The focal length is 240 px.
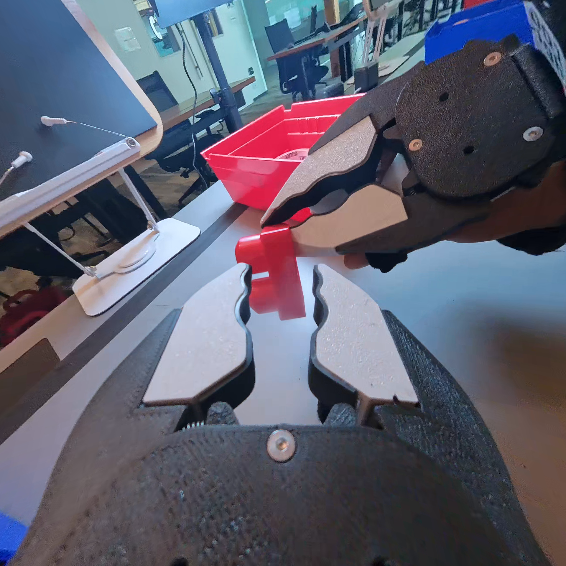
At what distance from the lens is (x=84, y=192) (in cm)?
103.0

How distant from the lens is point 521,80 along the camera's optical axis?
10.0 centimetres

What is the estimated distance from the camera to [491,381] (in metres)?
0.17

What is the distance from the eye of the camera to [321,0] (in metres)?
4.08

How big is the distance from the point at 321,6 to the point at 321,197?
615.4 centimetres

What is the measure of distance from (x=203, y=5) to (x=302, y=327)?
65.0cm

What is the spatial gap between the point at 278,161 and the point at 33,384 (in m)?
0.42

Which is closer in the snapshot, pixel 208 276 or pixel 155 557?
pixel 155 557

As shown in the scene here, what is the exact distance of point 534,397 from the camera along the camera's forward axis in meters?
0.15

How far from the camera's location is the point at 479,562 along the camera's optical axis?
0.04 m

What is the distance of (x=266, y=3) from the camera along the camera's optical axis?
4341 mm

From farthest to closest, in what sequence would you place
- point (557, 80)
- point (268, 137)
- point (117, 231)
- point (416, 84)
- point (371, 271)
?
point (117, 231) → point (268, 137) → point (371, 271) → point (416, 84) → point (557, 80)

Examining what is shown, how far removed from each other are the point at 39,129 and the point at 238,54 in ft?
20.57

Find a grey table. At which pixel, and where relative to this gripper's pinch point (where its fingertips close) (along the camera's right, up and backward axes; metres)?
(459, 306), offset (0.155, -0.030, -0.065)

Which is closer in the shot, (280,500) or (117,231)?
(280,500)

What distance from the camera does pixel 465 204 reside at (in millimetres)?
110

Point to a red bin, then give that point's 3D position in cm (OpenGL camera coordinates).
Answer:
[260,165], at (-3.0, 15.9, -32.0)

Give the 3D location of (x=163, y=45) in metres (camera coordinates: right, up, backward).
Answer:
(-1.908, 3.800, -3.800)

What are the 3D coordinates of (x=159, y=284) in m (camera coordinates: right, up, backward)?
(-0.192, -0.003, -0.370)
